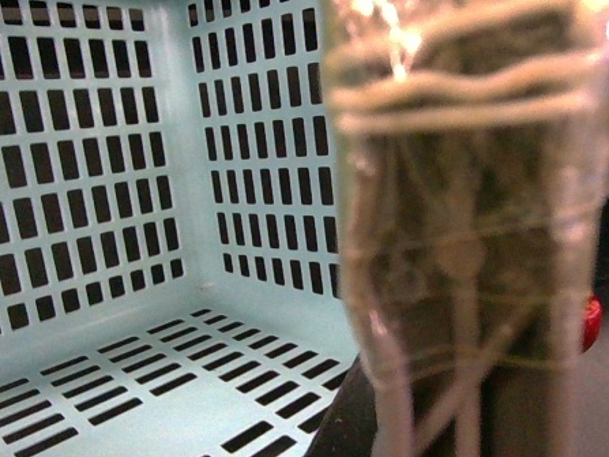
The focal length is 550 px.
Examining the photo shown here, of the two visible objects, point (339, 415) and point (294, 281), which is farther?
point (294, 281)

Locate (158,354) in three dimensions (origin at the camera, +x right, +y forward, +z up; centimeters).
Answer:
(-8.3, 31.9, -7.2)

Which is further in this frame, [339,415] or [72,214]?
[72,214]

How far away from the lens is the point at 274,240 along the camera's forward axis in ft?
1.105

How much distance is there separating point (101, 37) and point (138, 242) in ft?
0.405

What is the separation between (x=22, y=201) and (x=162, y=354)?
11.4 cm

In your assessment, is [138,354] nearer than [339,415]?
No

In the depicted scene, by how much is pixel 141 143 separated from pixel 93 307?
10.4 cm

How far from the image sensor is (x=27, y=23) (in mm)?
299

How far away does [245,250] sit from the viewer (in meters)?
0.357

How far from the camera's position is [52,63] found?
310 mm

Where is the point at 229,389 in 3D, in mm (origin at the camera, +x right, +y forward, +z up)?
(-38, 283, -83)

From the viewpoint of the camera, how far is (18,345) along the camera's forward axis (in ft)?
1.035

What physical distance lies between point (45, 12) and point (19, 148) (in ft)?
0.243

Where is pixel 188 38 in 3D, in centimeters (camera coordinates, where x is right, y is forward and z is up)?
(-7.1, 34.4, 11.7)

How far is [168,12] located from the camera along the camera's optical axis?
339 millimetres

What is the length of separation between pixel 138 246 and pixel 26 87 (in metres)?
0.110

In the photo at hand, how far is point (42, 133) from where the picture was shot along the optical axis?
0.312 meters

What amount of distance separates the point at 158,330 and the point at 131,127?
0.126 meters

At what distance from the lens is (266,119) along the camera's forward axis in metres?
0.317

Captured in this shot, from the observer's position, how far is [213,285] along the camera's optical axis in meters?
0.379
